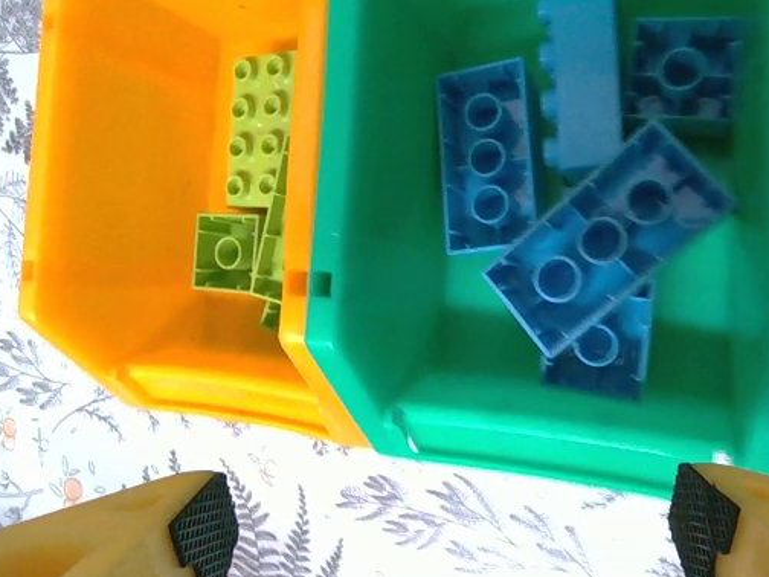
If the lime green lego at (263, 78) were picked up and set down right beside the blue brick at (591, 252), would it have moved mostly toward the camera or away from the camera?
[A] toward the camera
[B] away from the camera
A
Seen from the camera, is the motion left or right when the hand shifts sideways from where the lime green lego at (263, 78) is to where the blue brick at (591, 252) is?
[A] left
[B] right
B
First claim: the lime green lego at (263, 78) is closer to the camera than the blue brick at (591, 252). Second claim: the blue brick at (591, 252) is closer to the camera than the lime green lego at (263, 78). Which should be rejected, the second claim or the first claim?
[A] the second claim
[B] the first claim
B
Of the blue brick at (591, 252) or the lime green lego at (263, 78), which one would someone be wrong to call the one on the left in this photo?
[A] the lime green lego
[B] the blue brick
B
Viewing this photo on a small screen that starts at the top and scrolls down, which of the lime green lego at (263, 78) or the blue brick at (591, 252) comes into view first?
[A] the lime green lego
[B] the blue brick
A
